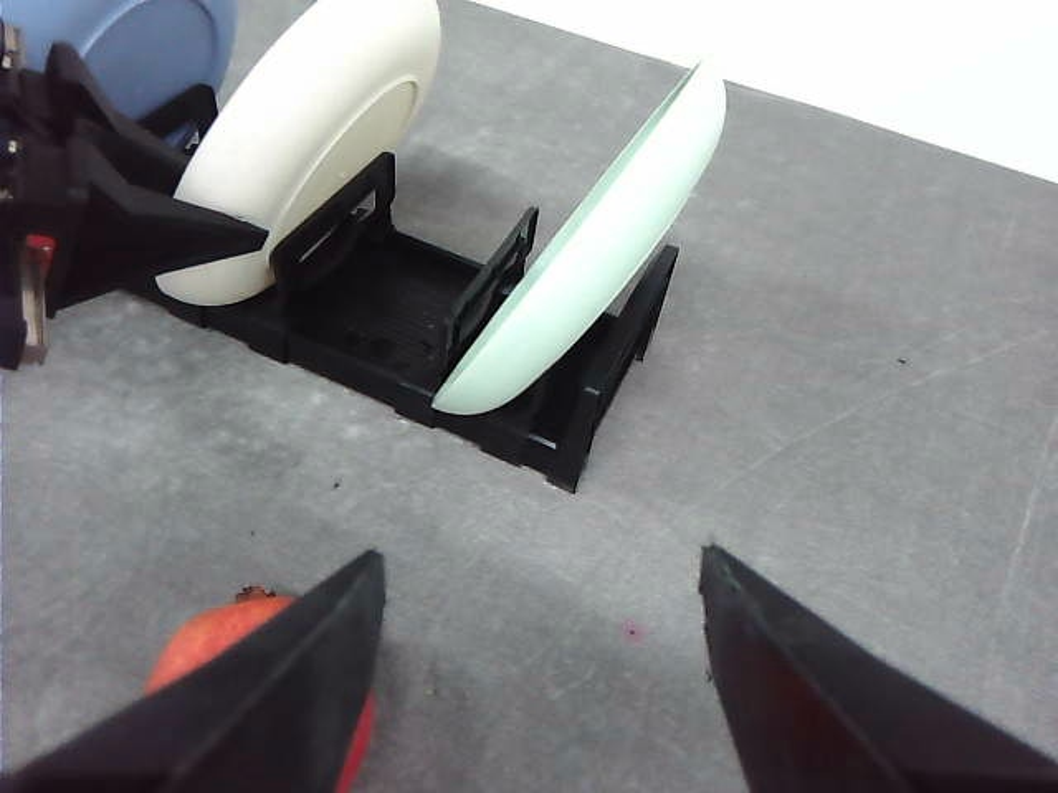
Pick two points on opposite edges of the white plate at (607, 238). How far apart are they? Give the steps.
Real size ≈ 16.3 cm
Edge pixels: (469, 413), (725, 91)
Size in the image = √((725 − 469)² + (413 − 91)²) = 411 px
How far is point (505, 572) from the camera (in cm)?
35.0
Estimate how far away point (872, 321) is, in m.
0.494
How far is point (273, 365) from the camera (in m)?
0.411
